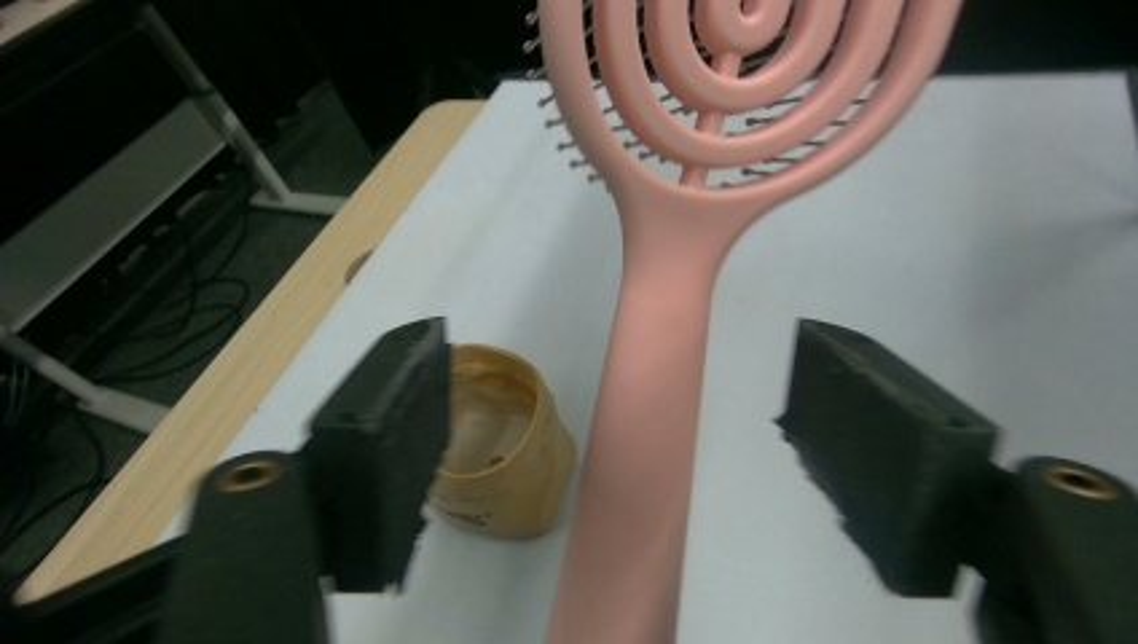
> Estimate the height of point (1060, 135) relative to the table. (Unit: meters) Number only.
0.000
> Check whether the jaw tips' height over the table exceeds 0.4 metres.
nope
